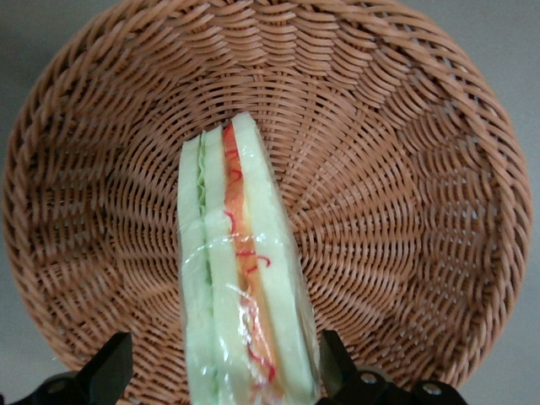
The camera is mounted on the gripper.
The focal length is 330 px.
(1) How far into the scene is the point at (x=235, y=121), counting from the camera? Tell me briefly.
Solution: It's about 17.8 cm away.
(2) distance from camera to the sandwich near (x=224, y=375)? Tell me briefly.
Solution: Its depth is about 12.9 cm.
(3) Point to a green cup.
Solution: There isn't a green cup in this view.
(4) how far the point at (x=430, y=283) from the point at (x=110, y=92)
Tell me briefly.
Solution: Looks like 22.9 cm.
